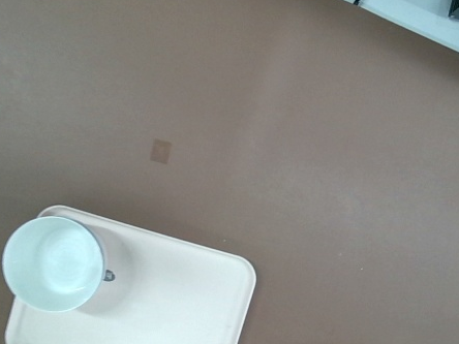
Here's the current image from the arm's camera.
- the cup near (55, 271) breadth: 11.9 cm
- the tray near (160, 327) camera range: 55.8 cm
